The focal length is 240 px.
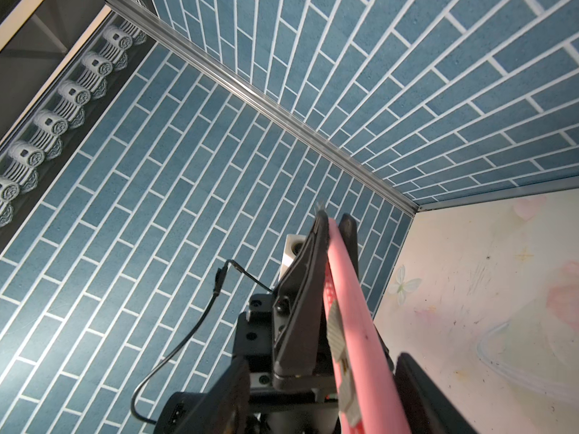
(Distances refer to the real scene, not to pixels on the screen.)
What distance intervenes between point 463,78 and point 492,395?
44.9 cm

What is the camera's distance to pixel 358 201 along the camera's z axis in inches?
29.44

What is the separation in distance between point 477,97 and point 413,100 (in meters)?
0.102

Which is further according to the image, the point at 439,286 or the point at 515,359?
the point at 439,286

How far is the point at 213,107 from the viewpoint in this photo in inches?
26.82

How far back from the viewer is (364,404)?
0.222 ft

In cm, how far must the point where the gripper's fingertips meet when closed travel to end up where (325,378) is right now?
5.2

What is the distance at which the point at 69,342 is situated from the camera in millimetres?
582

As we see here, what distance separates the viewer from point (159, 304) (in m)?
0.620

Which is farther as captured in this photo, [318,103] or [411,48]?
[318,103]

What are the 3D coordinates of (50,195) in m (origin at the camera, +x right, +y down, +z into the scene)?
(-0.508, -0.043, 0.596)

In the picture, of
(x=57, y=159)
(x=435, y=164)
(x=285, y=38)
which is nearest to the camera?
(x=285, y=38)

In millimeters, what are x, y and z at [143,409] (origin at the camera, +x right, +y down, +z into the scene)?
(-336, 421, 597)

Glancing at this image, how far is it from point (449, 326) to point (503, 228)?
0.684ft

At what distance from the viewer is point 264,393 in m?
0.138

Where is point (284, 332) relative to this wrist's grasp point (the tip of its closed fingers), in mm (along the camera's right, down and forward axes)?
(-12, 6, 44)

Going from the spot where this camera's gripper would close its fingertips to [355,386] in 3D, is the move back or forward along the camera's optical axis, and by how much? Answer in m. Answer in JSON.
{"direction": "back", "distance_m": 0.017}

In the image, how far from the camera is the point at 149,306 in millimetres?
615

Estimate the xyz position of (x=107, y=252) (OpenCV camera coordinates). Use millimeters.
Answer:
(-406, 77, 607)

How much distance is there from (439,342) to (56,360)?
2.636ft

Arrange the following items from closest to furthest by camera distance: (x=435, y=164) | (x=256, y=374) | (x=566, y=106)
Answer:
(x=256, y=374) < (x=566, y=106) < (x=435, y=164)

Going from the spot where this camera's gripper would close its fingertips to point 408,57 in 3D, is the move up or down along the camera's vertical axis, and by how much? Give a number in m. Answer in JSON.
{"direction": "up", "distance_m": 0.287}

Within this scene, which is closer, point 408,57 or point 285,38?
point 408,57

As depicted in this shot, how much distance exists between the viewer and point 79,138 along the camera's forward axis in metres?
0.620

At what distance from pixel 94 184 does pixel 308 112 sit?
52.3 centimetres

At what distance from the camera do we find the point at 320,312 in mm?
131

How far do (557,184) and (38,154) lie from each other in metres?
1.034
